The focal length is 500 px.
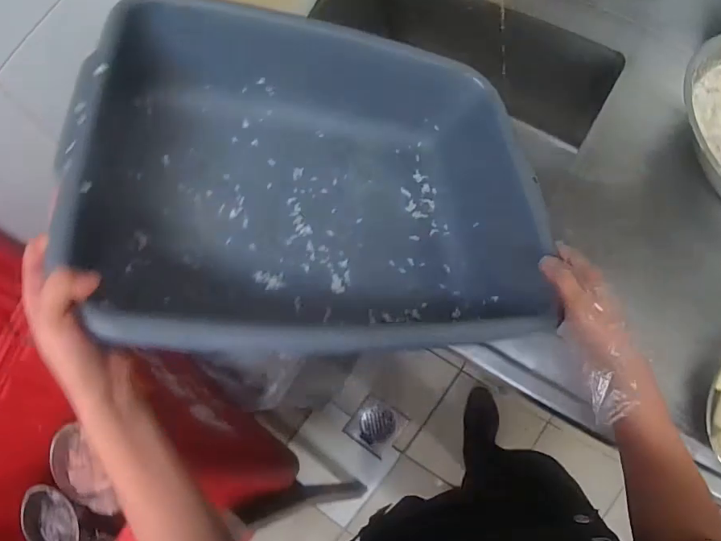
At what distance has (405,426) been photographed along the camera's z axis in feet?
4.719

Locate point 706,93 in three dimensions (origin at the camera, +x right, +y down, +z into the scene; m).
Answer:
(0.511, -0.250, 0.566)

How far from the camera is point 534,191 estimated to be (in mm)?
549

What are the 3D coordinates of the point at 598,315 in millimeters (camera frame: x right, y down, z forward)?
(225, 48, 432)

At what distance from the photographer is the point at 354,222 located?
60.4 centimetres

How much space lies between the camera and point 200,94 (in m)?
0.553

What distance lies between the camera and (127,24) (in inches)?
17.55

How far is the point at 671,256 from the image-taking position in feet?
1.952

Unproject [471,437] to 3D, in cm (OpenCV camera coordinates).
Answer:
(29.4, 46.5, 128.5)

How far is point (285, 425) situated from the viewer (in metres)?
1.442

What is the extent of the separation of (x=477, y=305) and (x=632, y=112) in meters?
0.419

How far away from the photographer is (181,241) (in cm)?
49.5

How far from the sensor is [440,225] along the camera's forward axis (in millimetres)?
657
